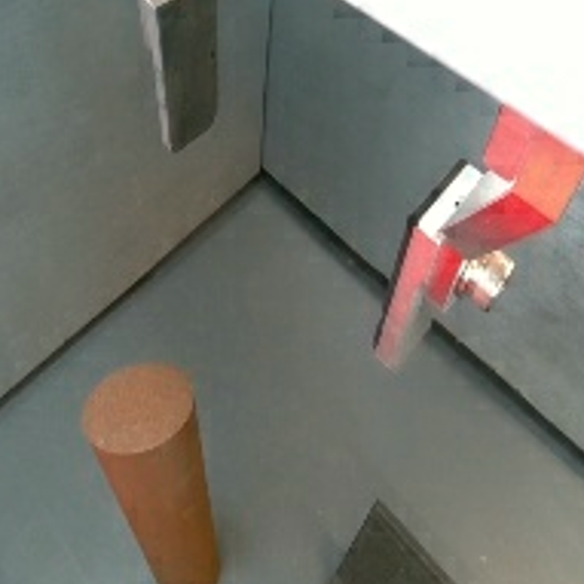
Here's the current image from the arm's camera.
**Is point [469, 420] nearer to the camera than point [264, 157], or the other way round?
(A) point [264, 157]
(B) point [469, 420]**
B

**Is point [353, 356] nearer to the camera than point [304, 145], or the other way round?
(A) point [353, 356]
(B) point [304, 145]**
A

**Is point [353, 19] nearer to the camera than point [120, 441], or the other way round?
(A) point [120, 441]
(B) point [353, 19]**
A

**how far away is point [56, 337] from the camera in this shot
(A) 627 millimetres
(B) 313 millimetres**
B

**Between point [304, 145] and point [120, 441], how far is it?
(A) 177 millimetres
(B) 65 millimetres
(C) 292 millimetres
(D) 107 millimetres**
C

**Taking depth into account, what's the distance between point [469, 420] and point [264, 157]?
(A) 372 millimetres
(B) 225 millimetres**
B

